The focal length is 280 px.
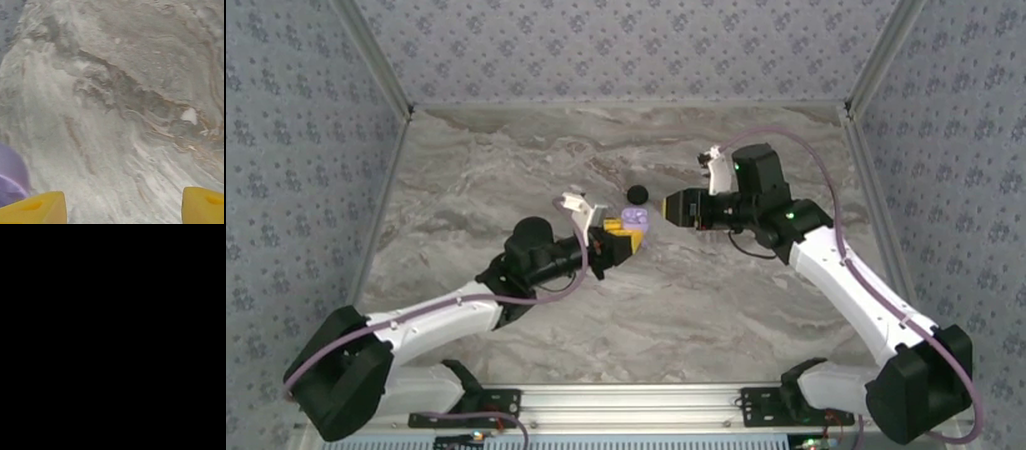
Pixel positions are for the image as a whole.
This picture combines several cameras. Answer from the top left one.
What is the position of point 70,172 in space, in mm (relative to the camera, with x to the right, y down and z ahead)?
(-64, 93, 439)

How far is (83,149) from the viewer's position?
0.432 metres

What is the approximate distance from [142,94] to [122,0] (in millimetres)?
175

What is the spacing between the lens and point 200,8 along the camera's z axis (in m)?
0.349

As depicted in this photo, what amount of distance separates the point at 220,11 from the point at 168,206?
9.45 inches

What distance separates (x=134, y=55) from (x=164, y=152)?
0.151 m

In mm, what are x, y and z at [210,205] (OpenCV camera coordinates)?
(27, 25, 77)

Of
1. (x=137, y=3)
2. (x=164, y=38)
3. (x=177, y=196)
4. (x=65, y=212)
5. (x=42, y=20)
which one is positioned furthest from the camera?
(x=42, y=20)

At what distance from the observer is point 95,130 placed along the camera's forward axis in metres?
0.424

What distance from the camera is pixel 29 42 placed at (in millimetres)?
618

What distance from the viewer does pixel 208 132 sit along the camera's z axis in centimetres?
30.8

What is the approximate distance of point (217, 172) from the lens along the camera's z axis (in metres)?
0.293

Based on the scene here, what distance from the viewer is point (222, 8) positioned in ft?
1.075

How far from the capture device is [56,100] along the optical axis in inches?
19.81

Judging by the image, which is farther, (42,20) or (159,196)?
(42,20)

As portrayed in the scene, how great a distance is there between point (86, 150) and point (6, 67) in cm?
35.4

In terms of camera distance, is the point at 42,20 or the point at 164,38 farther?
the point at 42,20
